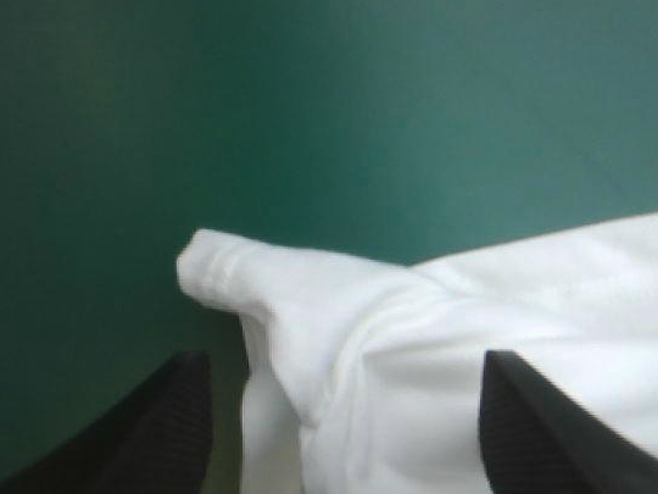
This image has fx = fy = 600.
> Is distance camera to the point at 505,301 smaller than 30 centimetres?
yes
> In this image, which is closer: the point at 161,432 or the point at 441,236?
Closer: the point at 161,432
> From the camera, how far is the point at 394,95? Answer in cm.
About 17.3 centimetres from the camera.
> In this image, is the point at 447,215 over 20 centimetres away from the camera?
no
